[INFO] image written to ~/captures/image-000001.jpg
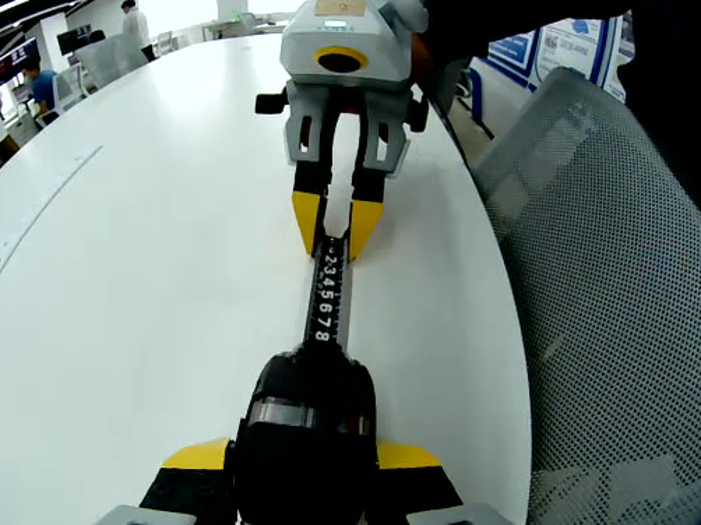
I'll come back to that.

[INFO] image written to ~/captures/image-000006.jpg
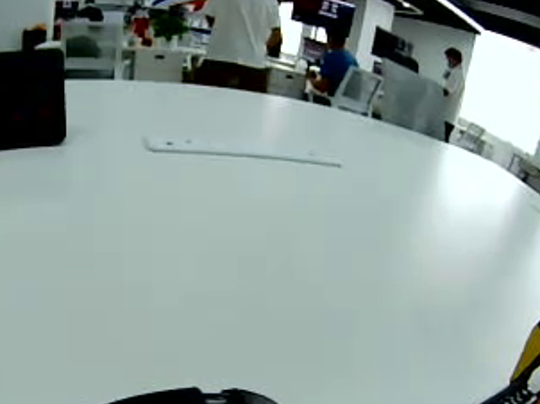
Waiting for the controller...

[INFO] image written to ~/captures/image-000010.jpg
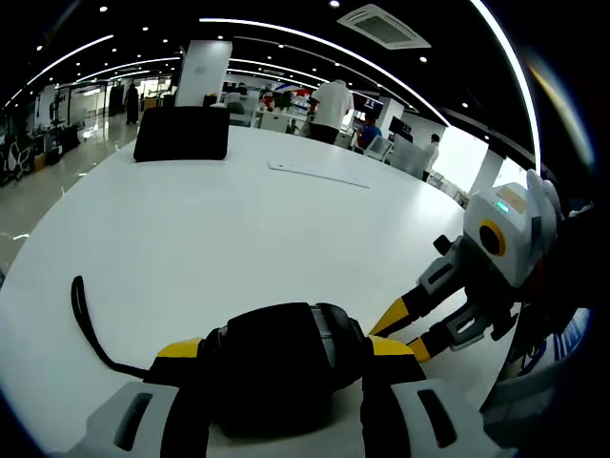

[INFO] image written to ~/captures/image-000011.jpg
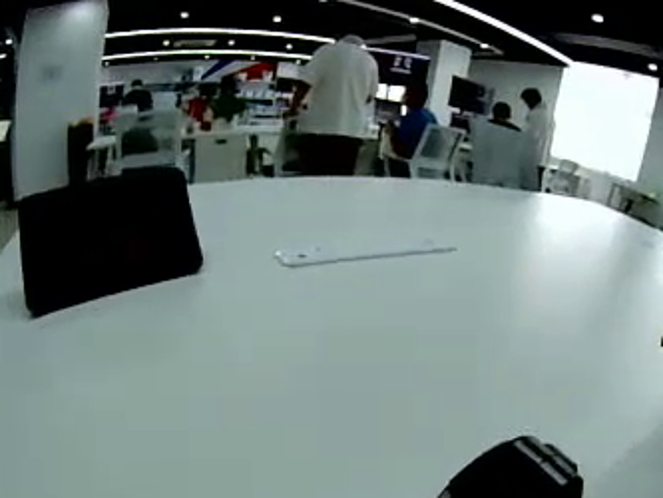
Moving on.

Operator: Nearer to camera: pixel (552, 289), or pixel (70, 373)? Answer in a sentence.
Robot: Out of pixel (552, 289) and pixel (70, 373), closest to the camera is pixel (70, 373).
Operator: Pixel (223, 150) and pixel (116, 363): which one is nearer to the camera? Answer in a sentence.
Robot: Comparing pixel (223, 150) and pixel (116, 363), the smaller distance from the camera belongs to pixel (116, 363).
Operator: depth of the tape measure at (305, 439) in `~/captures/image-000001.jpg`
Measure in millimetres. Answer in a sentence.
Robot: Judging by eye, the tape measure at (305, 439) in `~/captures/image-000001.jpg` is 74mm from the camera.
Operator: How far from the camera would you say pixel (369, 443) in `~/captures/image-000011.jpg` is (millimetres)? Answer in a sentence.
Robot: The distance from the camera to pixel (369, 443) in `~/captures/image-000011.jpg` comes out to 262mm.
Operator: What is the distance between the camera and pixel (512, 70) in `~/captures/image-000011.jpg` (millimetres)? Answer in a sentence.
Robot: The estimated depth of pixel (512, 70) in `~/captures/image-000011.jpg` from the camera is 6367mm.
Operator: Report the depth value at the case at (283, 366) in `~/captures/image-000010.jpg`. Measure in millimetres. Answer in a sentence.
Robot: From the lens, the case at (283, 366) in `~/captures/image-000010.jpg` is about 66mm away.
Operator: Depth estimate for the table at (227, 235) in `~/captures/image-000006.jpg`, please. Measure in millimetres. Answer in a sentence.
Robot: The estimated depth of the table at (227, 235) in `~/captures/image-000006.jpg` from the camera is 303mm.
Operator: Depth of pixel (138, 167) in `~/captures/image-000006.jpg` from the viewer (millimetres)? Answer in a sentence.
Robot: Measured from the camera, pixel (138, 167) in `~/captures/image-000006.jpg` is 385mm away.
